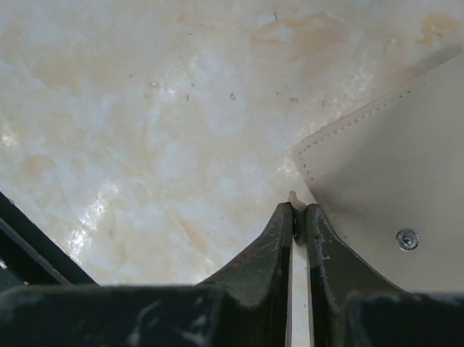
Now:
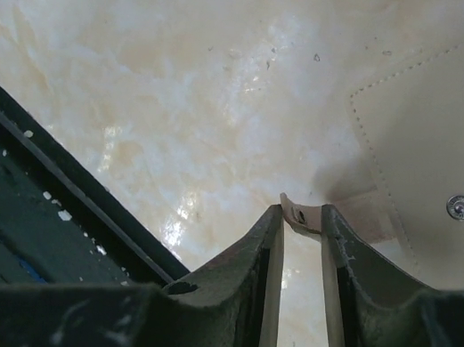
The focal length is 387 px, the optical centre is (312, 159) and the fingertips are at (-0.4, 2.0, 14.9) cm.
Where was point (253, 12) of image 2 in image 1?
[175, 47]
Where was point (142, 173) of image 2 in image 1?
[53, 188]
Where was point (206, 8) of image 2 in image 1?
[128, 36]
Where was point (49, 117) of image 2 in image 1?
out of view
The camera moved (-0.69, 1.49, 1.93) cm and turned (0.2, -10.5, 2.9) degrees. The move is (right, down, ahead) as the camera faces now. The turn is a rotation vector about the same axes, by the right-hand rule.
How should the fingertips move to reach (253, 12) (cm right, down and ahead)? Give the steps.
Match in image 1: (175, 47)
Lens distortion: small
Corrected for the turn = (175, 47) rotated by (-0.2, 10.5, -2.9) degrees = (246, 59)
Disparity in y = 59 - 12 = 47 px
Pixels from centre = 59 - 159 = -100 px
Depth = (focal length · move down - pixels from centre · move ahead) / disparity = (387 · 1.49 - (-100) · 1.93) / 47 = (576.63 - (-193)) / 47 = 769.63 / 47 = 16.4 cm
Right of the camera = (x - centre x) · depth / focal length = (253 - 312) · 16.4 / 387 = -2.5 cm
Down from the camera = (y - centre y) · depth / focal length = (12 - 159) · 16.4 / 387 = -6.2 cm
Offset = (right, down, depth) - fingertips = (-2.5, -6.2, 16.4) - (-0.4, 2.0, 14.9) = (-2.1, -8.2, 1.5) cm
Between the fingers? no
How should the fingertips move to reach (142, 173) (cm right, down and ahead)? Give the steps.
Match in image 1: (53, 188)
Lens distortion: small
Corrected for the turn = (53, 188) rotated by (-0.2, 10.5, -2.9) degrees = (147, 197)
Disparity in y = 197 - 173 = 24 px
Pixels from centre = 197 - 159 = 38 px
Depth = (focal length · move down - pixels from centre · move ahead) / disparity = (387 · 1.49 - 38 · 1.93) / 24 = (576.63 - 73.34) / 24 = 503.29 / 24 = 21.0 cm
Right of the camera = (x - centre x) · depth / focal length = (142 - 312) · 21.0 / 387 = -9.2 cm
Down from the camera = (y - centre y) · depth / focal length = (173 - 159) · 21.0 / 387 = 0.8 cm
Offset = (right, down, depth) - fingertips = (-9.2, 0.8, 21.0) - (-0.4, 2.0, 14.9) = (-8.8, -1.2, 6.1) cm
Between the fingers? no
